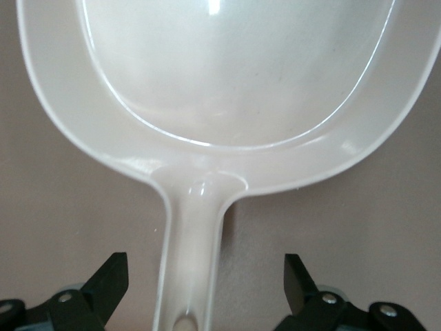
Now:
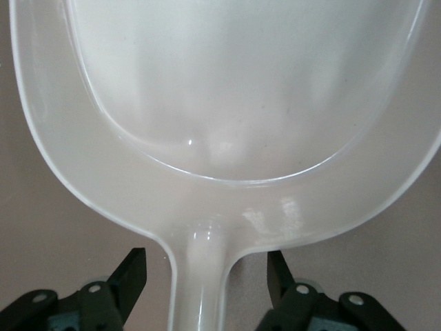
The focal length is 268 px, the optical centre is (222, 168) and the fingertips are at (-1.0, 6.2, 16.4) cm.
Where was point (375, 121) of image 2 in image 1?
[361, 87]
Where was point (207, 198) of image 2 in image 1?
[202, 159]
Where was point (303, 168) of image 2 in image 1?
[294, 135]
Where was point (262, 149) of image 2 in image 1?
[255, 115]
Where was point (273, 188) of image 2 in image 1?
[265, 153]
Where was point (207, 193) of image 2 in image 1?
[202, 156]
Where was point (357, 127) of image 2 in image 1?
[344, 94]
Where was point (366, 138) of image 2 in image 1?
[353, 103]
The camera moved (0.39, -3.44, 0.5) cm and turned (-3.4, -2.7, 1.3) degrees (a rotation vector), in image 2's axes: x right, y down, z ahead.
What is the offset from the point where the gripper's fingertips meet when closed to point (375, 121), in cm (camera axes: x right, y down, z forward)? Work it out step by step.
In image 1: (361, 87)
Lens distortion: small
With the camera's turn undone = (361, 87) rotated by (3.4, 2.7, -1.3) degrees = (378, 63)
Parallax in y = 63 - 121 = -58 px
Pixels from centre = 63 - 168 = -105 px
Depth = (focal length * move down - pixels from centre * move ahead) / parallax = (268 * (-3.44) - (-105) * 0.5) / (-58) = (-921.92 - (-52.5)) / (-58) = -869.42 / (-58) = 15.0 cm
Right of the camera = (x - centre x) * depth / focal length = (375 - 222) * 15.0 / 268 = 8.6 cm
Down from the camera = (y - centre y) * depth / focal length = (121 - 168) * 15.0 / 268 = -2.6 cm
From the fingertips = (right, down, depth) - fingertips = (8.6, -2.6, 15.0) - (-1.0, 6.2, 16.4) = (9.6, -8.8, -1.4) cm
Would closing now pinch that exact spot? no
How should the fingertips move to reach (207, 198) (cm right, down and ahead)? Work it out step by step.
In image 1: (202, 159)
Lens distortion: small
With the camera's turn undone = (202, 159) rotated by (3.4, 2.7, -1.3) degrees = (214, 143)
Parallax in y = 143 - 198 = -55 px
Pixels from centre = 143 - 168 = -25 px
Depth = (focal length * move down - pixels from centre * move ahead) / parallax = (268 * (-3.44) - (-25) * 0.5) / (-55) = (-921.92 - (-12.5)) / (-55) = -909.42 / (-55) = 16.5 cm
Right of the camera = (x - centre x) * depth / focal length = (207 - 222) * 16.5 / 268 = -0.9 cm
Down from the camera = (y - centre y) * depth / focal length = (198 - 168) * 16.5 / 268 = 1.8 cm
From the fingertips = (right, down, depth) - fingertips = (-0.9, 1.8, 16.5) - (-1.0, 6.2, 16.4) = (0.1, -4.4, 0.1) cm
Would closing now pinch that exact spot? no
